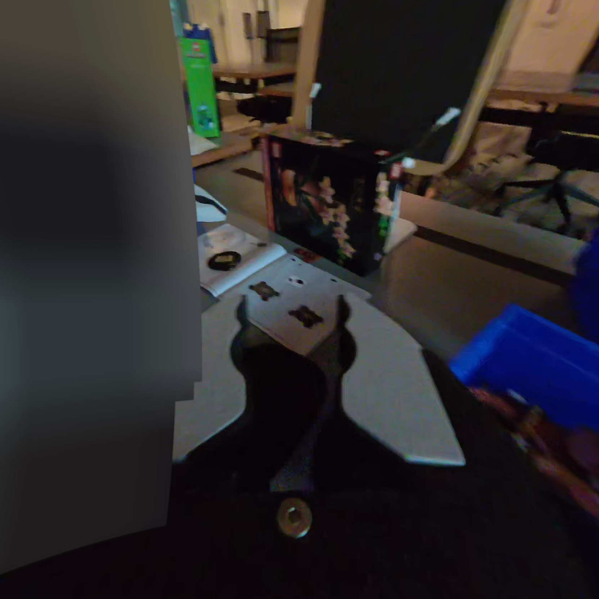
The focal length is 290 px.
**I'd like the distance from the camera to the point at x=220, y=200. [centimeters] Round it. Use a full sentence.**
The point at x=220, y=200 is at a depth of 79 cm.

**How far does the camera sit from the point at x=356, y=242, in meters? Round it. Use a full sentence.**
The distance from the camera to the point at x=356, y=242 is 0.49 m.

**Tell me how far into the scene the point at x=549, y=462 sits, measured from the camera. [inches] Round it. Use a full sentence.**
The point at x=549, y=462 is at a depth of 11 in.

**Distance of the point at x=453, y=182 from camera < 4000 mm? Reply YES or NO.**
YES

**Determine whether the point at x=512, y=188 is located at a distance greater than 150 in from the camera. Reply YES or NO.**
NO

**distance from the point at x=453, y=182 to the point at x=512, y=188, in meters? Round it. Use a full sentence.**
The 3D distance between the point at x=453, y=182 and the point at x=512, y=188 comes to 0.43 m.

